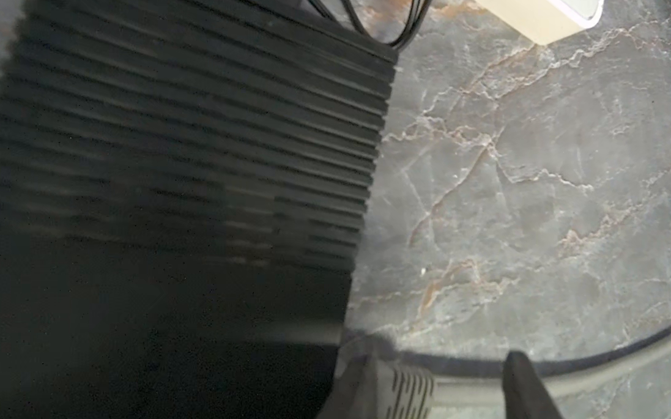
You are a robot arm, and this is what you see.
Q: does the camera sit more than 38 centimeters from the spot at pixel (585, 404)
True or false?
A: False
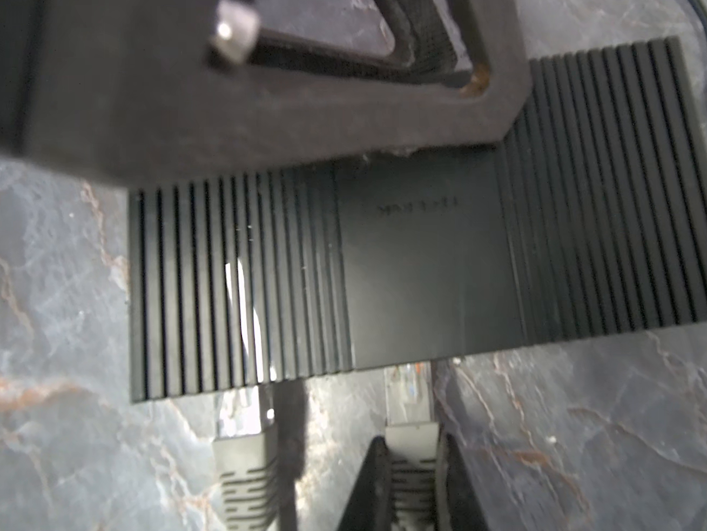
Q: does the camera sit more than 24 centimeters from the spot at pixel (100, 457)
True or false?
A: False
